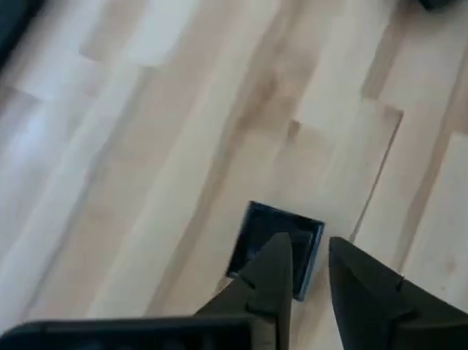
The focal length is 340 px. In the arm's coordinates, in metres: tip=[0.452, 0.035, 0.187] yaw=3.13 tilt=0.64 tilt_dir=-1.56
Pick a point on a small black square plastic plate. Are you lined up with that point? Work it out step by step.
Small black square plastic plate: pixel (266, 220)
Going straight down, the gripper lands at: (298, 275)
Error right in the picture ≈ -0.024 m
Error up in the picture ≈ 0.042 m
Picture right, in the arm's axes = (cos(yaw), sin(yaw)) = (cos(3.13), sin(3.13)) = (-1.000, 0.012)
Picture up, in the arm's axes = (-sin(yaw), cos(yaw)) = (-0.012, -1.000)
Move = error right * picture right + error up * picture up = -0.024 * (-1.000, 0.012) + 0.042 * (-0.012, -1.000) = (0.023, -0.042) m
Target = tip + move = (0.452, 0.035) + (0.023, -0.042) = (0.475, -0.007) m
Distance to move = sqrt(0.023^2 + (-0.042)^2) = 0.048 m
Lined up (within 0.02 m)? 0.048 >= 0.02, so no
